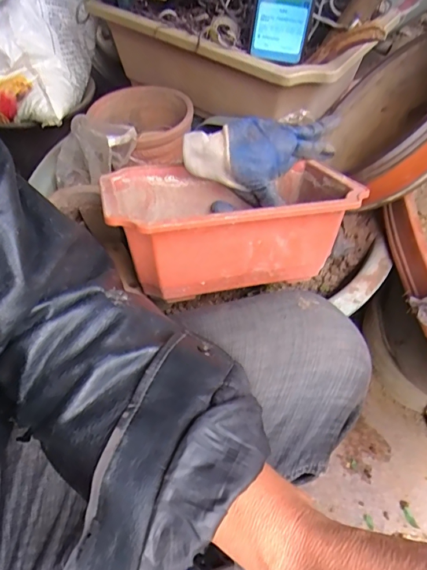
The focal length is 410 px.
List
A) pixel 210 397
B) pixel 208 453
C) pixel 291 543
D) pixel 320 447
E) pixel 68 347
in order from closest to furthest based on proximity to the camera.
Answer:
pixel 291 543
pixel 208 453
pixel 210 397
pixel 68 347
pixel 320 447

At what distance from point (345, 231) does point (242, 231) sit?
228mm

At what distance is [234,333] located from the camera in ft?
1.074

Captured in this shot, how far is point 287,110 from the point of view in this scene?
0.627 metres

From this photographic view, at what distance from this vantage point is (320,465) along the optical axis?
12.75 inches

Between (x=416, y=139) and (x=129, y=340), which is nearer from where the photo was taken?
(x=129, y=340)

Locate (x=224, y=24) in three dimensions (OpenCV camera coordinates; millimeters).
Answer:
(16, -383, 605)

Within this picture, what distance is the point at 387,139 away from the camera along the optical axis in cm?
62.9

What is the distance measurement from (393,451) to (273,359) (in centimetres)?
47.9

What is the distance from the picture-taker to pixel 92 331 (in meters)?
0.285

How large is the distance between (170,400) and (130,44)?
68.6cm

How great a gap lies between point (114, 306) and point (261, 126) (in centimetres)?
31.7

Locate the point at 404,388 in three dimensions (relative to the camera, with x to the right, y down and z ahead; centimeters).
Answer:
(31.7, 17.2, 68.2)

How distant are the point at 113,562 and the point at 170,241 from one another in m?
0.256

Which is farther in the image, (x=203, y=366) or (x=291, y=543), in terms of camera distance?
(x=203, y=366)

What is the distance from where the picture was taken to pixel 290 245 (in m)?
0.438

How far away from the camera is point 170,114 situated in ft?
2.307

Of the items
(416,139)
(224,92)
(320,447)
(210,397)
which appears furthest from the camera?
(224,92)

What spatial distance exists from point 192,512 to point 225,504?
0.055 feet

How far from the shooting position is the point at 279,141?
488 millimetres

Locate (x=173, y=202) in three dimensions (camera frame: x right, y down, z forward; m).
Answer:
(-0.052, -0.107, 0.534)

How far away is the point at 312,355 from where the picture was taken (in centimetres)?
31.0

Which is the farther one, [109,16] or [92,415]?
[109,16]
